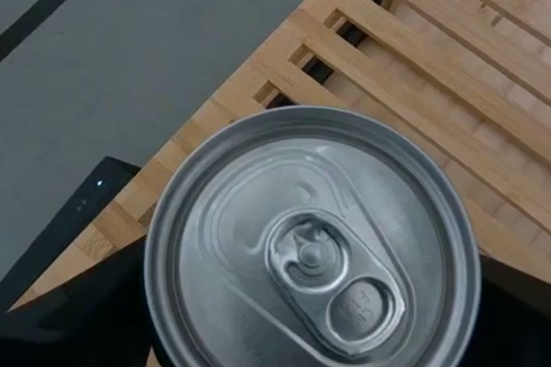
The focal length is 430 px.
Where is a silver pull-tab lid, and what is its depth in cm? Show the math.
Pixel: (335, 282)
Edge pixels: (281, 219), (383, 341)
Size in the image = √((383 - 281)² + (341 - 219)²) = 159 px
Actual size ≈ 2.6 cm
Depth = focal length × actual size / size in the image = 430 × 2.6 / 159 = 7.0 cm
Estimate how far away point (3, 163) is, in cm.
123.6
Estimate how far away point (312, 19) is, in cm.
21.7
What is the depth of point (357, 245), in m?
0.072
